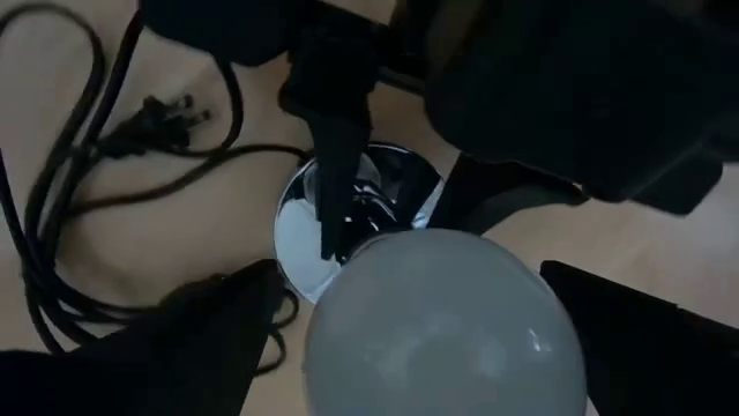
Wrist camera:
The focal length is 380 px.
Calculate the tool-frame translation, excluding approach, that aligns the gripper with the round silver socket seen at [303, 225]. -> left: 48 millimetres, down: 24 millimetres
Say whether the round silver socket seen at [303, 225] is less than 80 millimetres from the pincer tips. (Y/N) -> N
